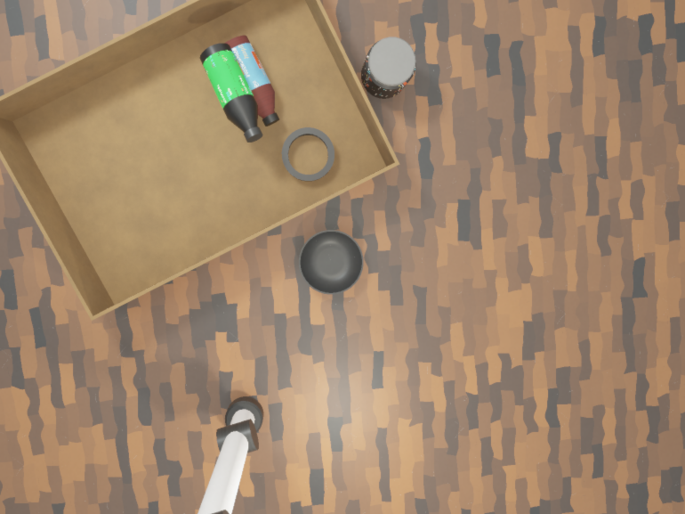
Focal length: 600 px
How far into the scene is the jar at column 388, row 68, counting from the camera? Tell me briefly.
103.2cm from the camera.

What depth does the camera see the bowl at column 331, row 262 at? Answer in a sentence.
It's roughly 117.4cm from the lens.

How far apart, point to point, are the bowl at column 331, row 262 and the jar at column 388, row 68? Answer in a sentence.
I'd say 37.5cm.

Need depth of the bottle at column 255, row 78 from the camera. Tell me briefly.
Estimated at 108.0cm.

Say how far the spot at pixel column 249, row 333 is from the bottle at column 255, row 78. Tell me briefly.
Roughly 48.1cm in a straight line.

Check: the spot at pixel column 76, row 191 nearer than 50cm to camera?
no

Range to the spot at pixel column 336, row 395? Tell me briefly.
120.2cm from the camera.

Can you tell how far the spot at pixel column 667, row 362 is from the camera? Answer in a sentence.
Its depth is about 123.5cm.

